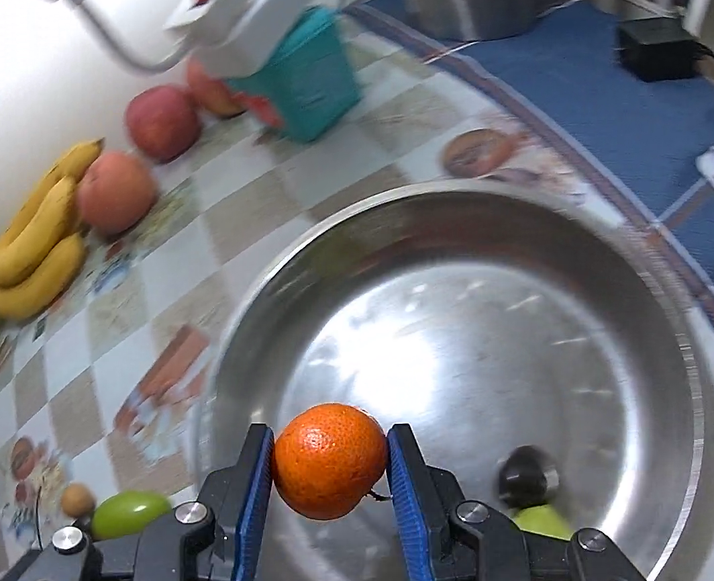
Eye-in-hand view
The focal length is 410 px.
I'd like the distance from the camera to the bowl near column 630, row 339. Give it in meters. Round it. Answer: 0.16 meters.
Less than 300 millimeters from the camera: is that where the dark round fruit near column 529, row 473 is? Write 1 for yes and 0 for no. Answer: 1
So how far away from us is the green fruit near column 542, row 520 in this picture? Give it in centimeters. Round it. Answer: 13 centimeters.
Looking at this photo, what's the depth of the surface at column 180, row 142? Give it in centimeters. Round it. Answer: 35 centimeters.
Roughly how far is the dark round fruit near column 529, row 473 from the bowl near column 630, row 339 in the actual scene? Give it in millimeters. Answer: 80 millimeters.
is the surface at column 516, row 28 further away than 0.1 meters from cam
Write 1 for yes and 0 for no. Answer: 1
